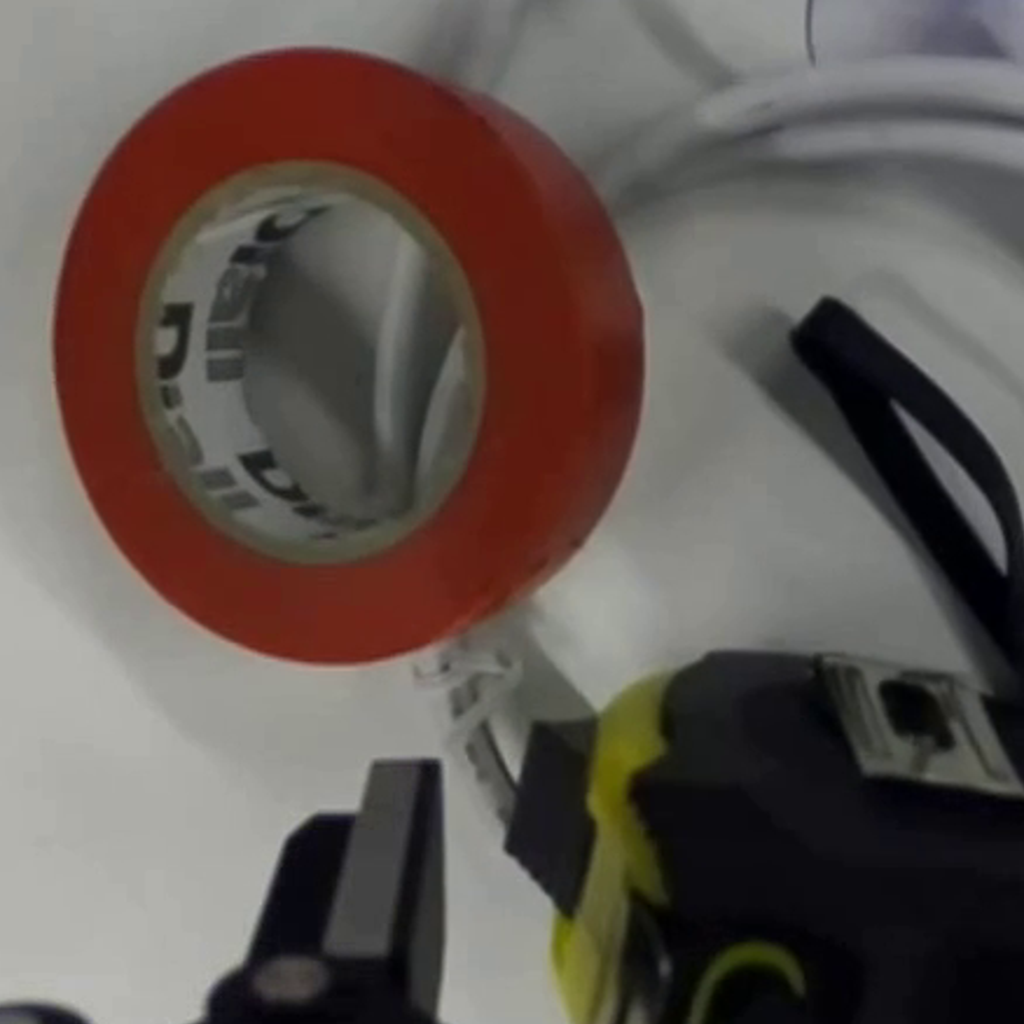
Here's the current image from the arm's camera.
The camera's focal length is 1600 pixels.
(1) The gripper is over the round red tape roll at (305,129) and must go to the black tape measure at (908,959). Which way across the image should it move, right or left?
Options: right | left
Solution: right
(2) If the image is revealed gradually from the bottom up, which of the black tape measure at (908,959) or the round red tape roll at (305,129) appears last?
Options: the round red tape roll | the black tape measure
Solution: the round red tape roll
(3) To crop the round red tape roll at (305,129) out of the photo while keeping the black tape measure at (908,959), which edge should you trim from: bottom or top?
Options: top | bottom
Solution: top
